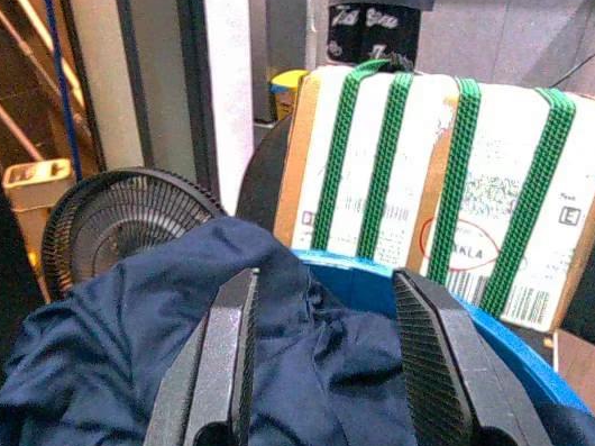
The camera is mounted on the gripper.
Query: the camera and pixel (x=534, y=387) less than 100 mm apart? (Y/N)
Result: N
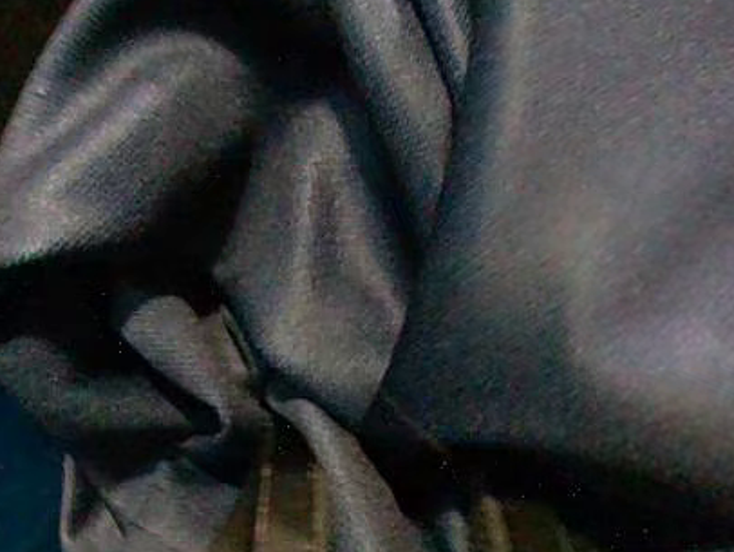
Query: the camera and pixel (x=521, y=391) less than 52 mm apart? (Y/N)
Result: N
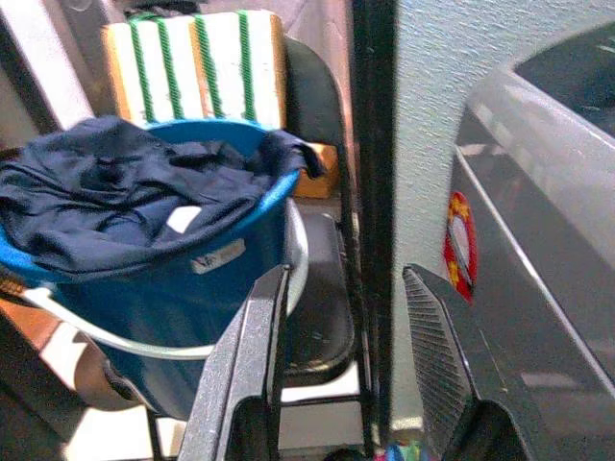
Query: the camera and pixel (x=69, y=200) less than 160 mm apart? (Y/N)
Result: N
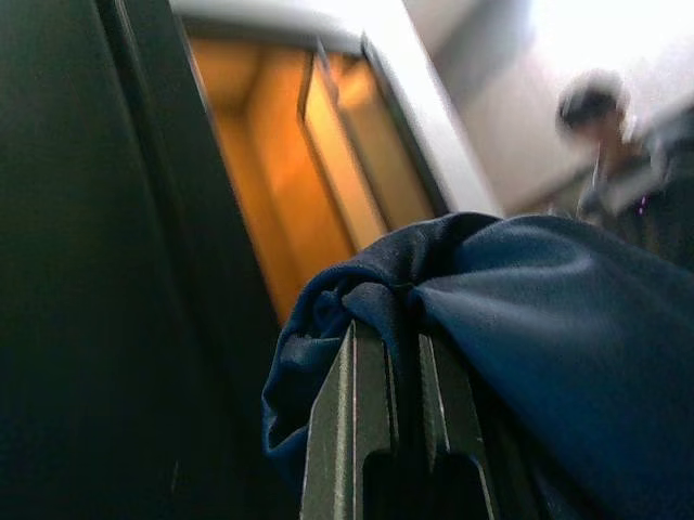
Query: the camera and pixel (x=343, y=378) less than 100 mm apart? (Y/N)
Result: Y
